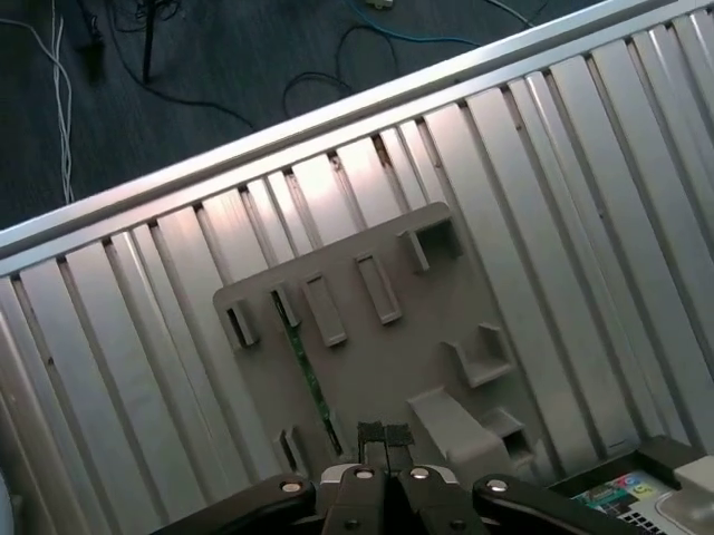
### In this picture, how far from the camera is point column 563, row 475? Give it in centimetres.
36.9 cm

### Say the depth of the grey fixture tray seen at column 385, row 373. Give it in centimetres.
35.9 cm

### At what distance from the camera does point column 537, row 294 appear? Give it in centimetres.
37.4 cm

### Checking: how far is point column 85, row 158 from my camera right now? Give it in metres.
1.186 m

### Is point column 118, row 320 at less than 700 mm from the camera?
Yes

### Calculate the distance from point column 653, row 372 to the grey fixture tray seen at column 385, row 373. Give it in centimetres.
23.1 cm

